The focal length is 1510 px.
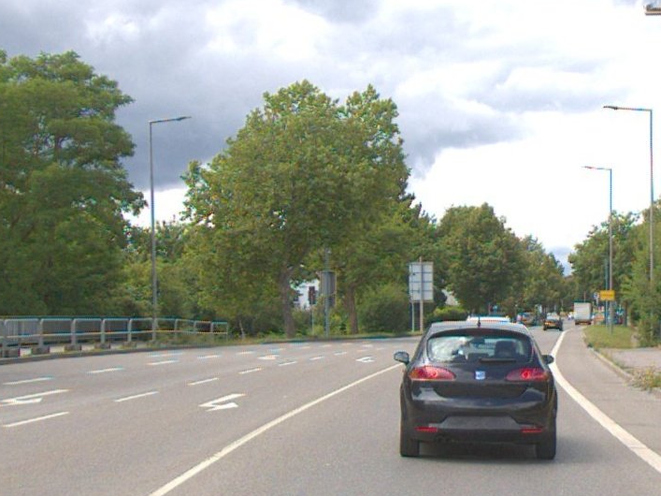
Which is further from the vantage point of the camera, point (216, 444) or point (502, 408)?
point (216, 444)

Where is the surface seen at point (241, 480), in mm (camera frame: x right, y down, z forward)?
(-794, 1978, 13534)

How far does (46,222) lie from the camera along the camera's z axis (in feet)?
195

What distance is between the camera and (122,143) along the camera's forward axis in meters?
63.6

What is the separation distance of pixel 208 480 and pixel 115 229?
2054 inches

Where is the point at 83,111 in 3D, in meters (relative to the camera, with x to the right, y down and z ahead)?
(-9.90, -5.22, 62.20)

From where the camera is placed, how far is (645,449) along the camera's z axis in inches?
662

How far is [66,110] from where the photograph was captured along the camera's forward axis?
61.7m

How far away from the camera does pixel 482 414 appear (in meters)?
15.4

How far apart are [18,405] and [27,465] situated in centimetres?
884

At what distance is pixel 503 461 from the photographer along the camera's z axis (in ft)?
50.3

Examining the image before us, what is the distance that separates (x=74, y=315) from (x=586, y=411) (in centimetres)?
3825

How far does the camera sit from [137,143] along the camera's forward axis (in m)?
63.4

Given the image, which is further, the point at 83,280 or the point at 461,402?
the point at 83,280

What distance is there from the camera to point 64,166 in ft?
185

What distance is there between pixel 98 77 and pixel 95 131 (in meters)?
6.29

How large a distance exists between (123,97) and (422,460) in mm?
50735

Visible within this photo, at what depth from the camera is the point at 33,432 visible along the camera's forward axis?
59.8ft

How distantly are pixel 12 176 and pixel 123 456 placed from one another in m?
46.8

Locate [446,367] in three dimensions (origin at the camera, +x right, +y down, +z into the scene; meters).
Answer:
(1.21, 1.18, 15.58)

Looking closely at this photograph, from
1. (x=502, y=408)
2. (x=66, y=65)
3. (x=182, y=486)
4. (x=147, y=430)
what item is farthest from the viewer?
(x=66, y=65)

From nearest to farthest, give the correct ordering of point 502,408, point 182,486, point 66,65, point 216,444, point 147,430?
point 182,486, point 502,408, point 216,444, point 147,430, point 66,65

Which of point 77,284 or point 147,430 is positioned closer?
point 147,430
